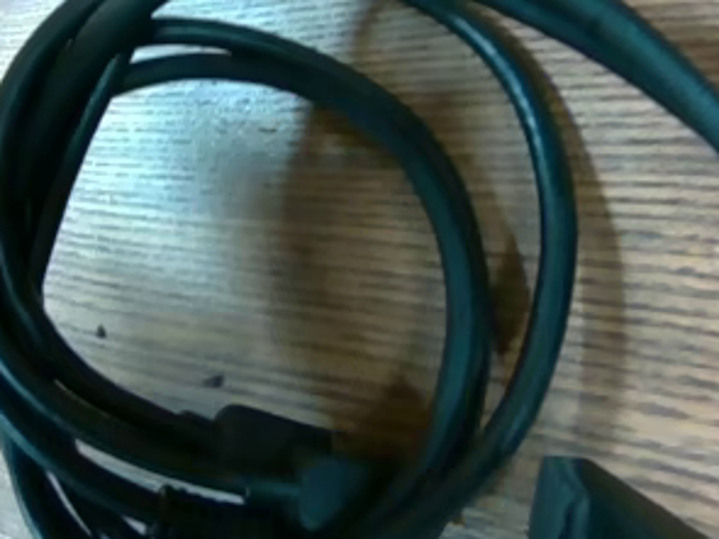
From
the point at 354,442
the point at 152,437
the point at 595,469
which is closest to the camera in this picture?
the point at 595,469

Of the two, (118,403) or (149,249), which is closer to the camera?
(118,403)

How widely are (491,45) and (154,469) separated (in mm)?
92

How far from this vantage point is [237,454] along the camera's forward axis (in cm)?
13.1

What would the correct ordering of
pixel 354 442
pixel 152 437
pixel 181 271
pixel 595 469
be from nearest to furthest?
pixel 595 469 → pixel 152 437 → pixel 354 442 → pixel 181 271

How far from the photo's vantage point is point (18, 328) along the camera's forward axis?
0.418 ft

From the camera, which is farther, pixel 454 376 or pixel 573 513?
pixel 454 376

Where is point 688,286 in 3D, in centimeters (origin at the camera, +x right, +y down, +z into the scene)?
(5.1, 0.2, 13.0)

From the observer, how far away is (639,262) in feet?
0.44

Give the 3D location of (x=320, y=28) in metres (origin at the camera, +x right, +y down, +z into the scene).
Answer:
(-0.008, -0.051, 0.163)

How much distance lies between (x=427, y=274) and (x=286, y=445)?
4.0 centimetres

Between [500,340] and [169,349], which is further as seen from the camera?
[169,349]

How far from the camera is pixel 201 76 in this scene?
150 mm

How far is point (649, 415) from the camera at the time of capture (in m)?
0.13

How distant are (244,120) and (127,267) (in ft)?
0.15

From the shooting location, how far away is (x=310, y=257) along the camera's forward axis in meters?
0.16

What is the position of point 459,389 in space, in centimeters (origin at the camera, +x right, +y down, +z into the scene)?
(1.5, 1.9, 13.2)

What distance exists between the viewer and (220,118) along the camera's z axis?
17.3 cm

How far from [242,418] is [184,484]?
18 millimetres

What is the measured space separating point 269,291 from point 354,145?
0.115 feet

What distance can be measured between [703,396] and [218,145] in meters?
0.10

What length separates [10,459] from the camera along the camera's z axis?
0.429ft

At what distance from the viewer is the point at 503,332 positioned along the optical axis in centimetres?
14.2
